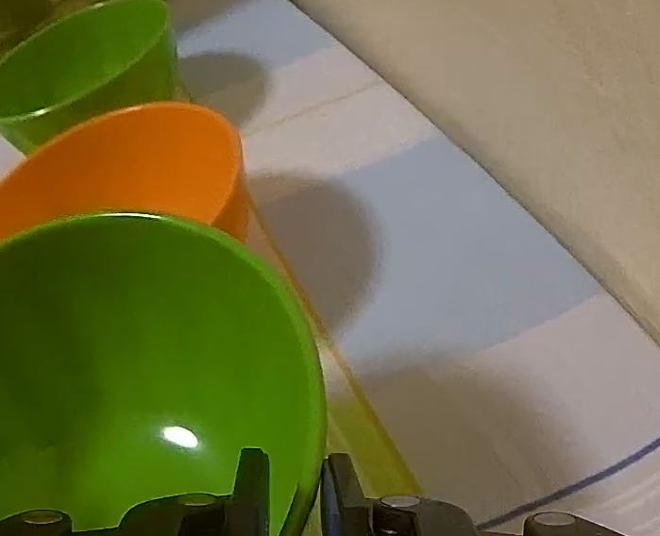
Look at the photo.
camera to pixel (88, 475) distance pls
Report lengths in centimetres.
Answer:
About 20.0 cm from the camera.
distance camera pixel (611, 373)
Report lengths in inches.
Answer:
Pixel (611, 373) sits about 11.0 in away.
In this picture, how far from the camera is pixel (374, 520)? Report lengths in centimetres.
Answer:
About 9.8 cm.
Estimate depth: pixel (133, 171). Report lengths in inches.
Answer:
Looks like 14.7 in.
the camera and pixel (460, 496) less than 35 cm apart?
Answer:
yes
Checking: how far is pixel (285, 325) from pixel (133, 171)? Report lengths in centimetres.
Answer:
I get 24.6 cm.
